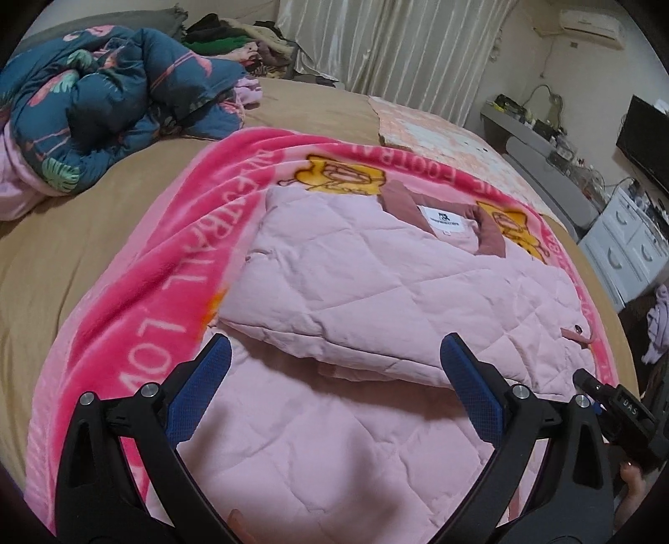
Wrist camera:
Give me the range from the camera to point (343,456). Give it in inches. 6 inches
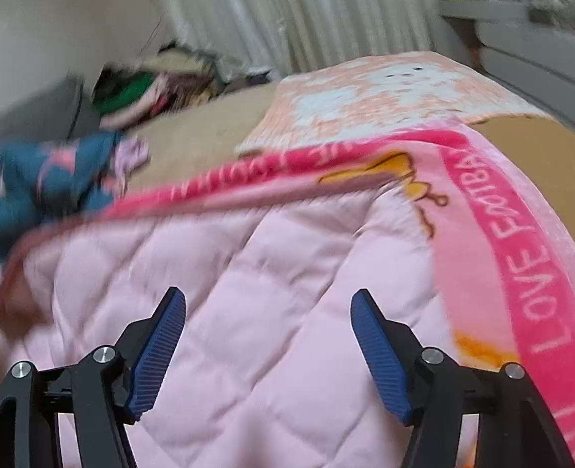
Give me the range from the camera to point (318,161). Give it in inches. 21 inches
